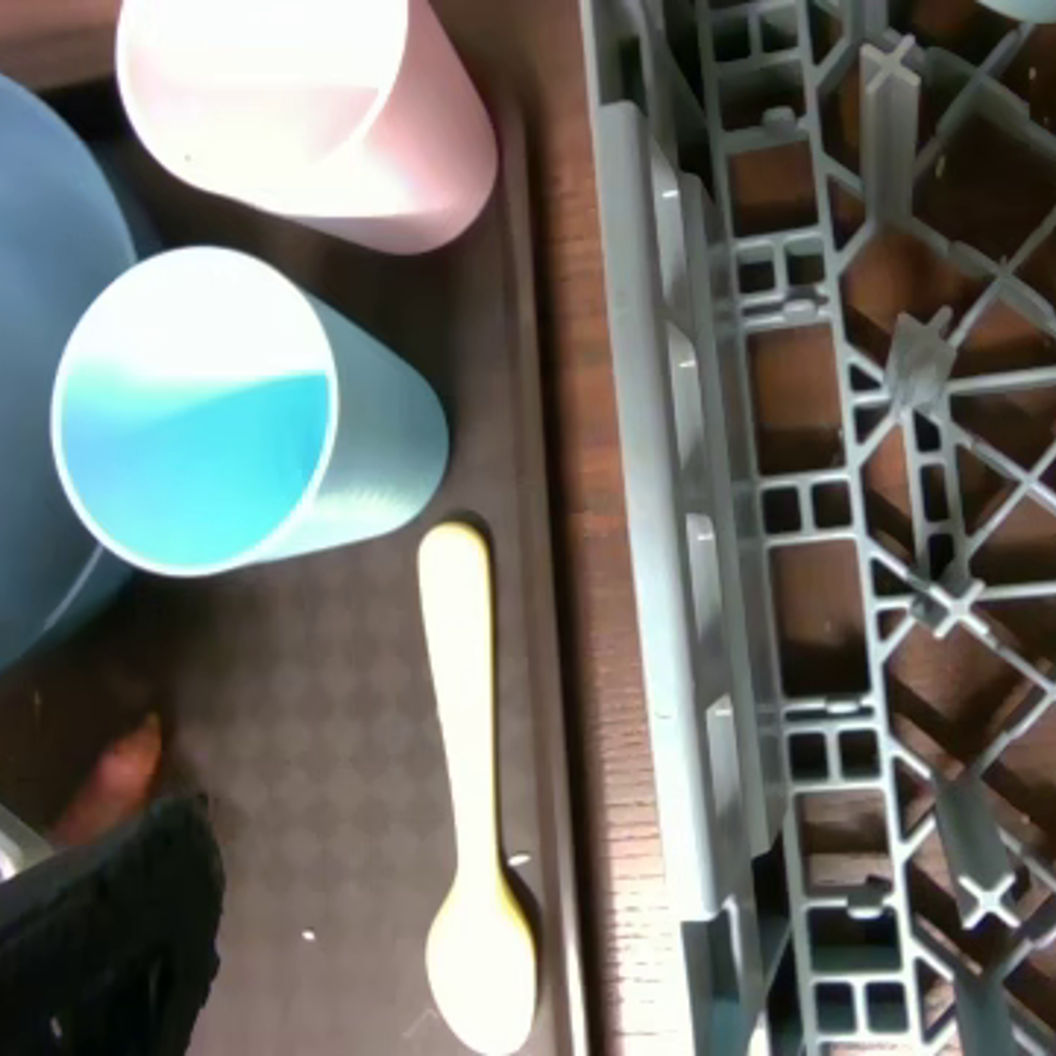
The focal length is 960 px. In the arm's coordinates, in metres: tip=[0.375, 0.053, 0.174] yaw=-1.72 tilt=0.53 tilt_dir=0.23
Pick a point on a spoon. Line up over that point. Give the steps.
Spoon: pixel (479, 954)
Where the gripper would land: (805, 686)
Error right in the picture ≈ -0.096 m
Error up in the picture ≈ -0.081 m
Picture right, in the arm's axes = (cos(yaw), sin(yaw)) = (cos(-1.72), sin(-1.72)) = (-0.149, -0.989)
Picture up, in the arm's axes = (-sin(yaw), cos(yaw)) = (0.989, -0.149)
Move = error right × picture right + error up × picture up = -0.096 × (-0.149, -0.989) + (-0.081) × (0.989, -0.149) = (-0.066, 0.107) m
Goal = tip + move = (0.375, 0.053) + (-0.066, 0.107) = (0.309, 0.160) m
Distance to move = √((-0.066)² + 0.107²) = 0.126 m
Lined up before moving (within 0.02 m)? 0.126 ≥ 0.02, so no
